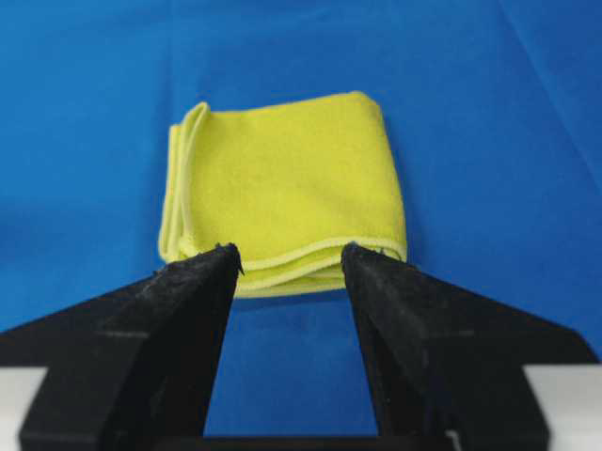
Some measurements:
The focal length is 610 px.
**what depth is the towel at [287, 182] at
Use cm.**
39.2

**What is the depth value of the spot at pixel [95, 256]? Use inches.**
15.1

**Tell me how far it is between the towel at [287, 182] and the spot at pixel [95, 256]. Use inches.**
5.1

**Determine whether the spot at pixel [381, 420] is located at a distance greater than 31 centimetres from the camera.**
no

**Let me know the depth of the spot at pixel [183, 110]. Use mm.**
466

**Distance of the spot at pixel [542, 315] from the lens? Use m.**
0.329

